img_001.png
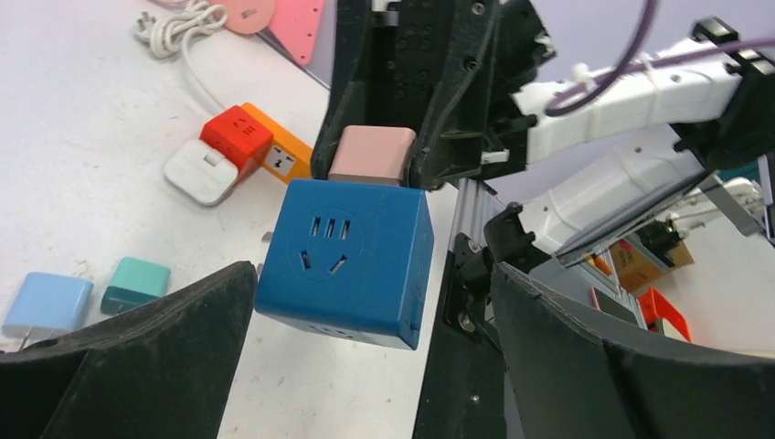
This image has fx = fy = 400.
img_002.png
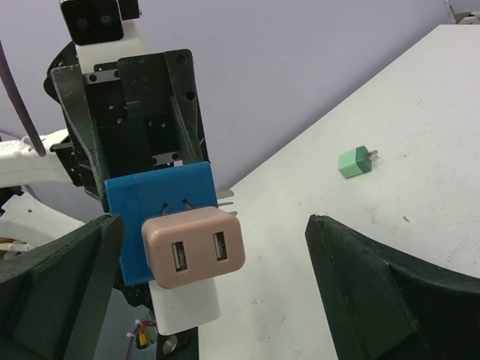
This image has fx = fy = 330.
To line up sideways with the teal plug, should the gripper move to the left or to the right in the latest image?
right

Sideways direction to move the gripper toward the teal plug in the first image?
left

